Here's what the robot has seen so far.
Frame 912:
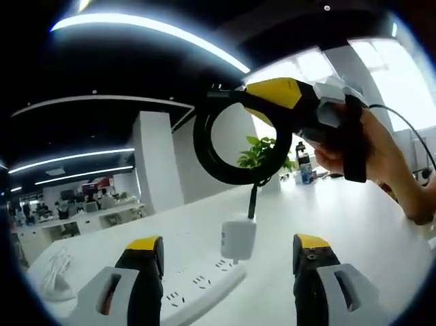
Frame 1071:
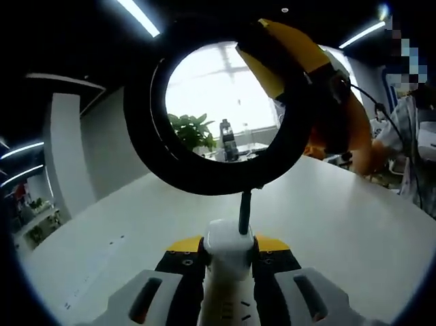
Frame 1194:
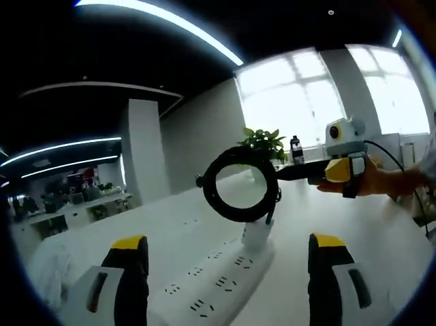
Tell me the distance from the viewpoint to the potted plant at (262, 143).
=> About 2.9 feet
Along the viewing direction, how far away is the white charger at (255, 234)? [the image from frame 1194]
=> About 0.6 feet
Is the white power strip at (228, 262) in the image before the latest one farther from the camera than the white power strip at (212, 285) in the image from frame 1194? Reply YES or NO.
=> NO
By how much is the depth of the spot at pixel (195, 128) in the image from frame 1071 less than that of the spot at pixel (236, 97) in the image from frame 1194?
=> 5.5 feet
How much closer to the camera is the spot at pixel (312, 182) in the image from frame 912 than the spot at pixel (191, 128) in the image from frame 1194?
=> 8.0 feet
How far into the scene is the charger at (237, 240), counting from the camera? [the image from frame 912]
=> About 0.4 feet
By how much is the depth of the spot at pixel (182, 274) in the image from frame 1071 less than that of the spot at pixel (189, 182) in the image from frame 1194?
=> 11.0 feet
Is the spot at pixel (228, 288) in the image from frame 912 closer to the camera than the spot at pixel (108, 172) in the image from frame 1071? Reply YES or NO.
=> YES
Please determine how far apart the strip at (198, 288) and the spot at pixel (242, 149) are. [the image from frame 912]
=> About 8.5 feet
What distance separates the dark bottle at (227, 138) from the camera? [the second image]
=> About 2.6 feet
